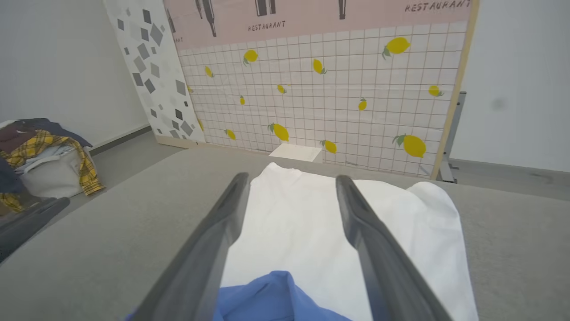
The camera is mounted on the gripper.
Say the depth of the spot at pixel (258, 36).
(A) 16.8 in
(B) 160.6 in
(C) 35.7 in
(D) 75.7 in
C

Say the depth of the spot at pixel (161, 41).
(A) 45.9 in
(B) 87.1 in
A

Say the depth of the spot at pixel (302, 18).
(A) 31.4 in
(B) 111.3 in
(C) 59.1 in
A

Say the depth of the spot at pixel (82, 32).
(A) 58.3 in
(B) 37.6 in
A

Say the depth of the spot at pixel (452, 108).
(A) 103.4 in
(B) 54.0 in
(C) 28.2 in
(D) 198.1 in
C

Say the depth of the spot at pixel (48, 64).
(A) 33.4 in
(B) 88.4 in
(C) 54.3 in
C

